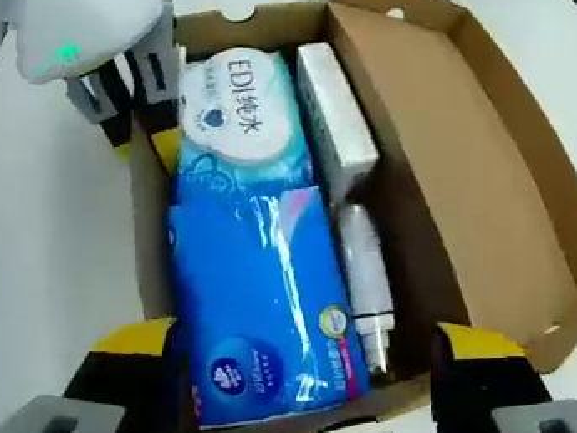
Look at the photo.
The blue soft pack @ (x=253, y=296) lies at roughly 18.6 cm from the camera.
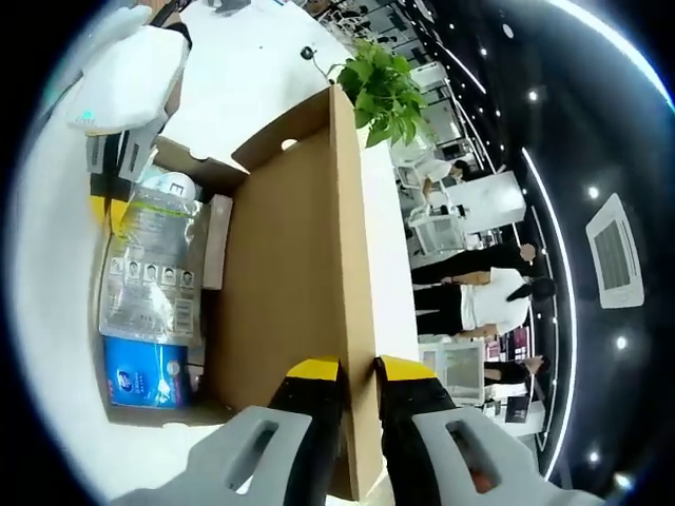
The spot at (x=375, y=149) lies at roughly 94.0 cm from the camera.
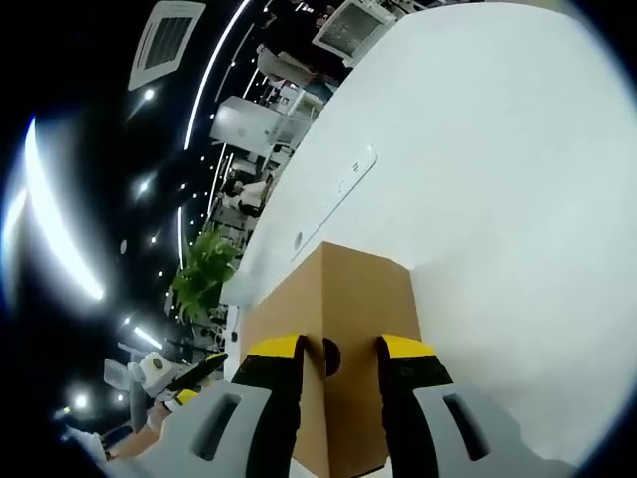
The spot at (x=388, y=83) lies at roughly 31.9 cm from the camera.
